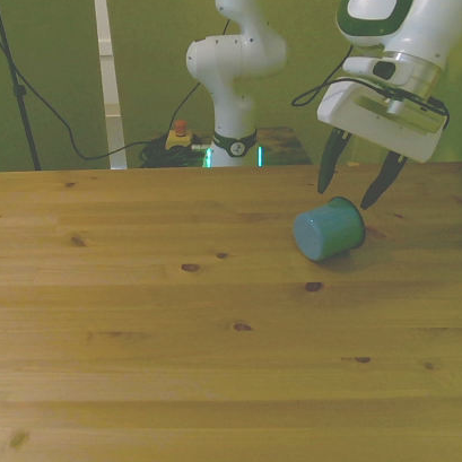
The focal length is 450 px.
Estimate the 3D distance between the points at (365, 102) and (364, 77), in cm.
3.9
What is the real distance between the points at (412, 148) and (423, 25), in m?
0.176
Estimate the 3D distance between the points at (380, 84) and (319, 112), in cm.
8.8
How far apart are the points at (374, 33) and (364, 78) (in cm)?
8.2
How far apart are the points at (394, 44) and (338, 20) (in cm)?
9.6
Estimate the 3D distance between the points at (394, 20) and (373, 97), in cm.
10.7
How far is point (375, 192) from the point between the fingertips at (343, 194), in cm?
4.8
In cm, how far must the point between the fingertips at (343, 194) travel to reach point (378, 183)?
5.5
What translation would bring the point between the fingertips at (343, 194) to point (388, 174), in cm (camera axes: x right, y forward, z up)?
6.4, -1.2, 3.1
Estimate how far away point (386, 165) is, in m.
0.693
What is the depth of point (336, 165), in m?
0.673
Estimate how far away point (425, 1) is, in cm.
60.5
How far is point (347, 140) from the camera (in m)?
0.663
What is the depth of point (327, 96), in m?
0.651
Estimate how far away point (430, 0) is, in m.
0.601
